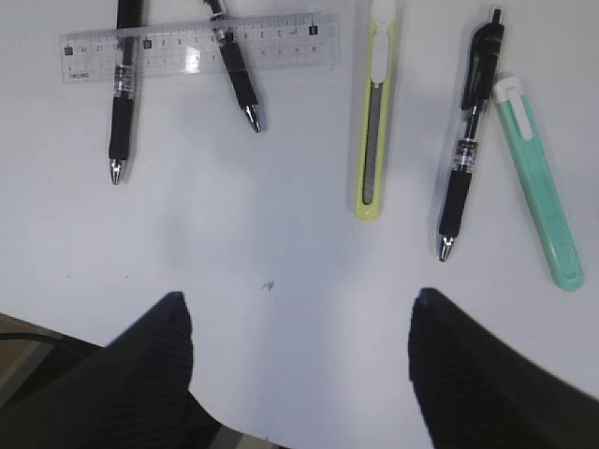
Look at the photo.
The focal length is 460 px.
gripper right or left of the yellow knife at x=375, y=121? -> left
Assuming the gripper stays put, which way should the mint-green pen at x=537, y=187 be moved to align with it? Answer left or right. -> left
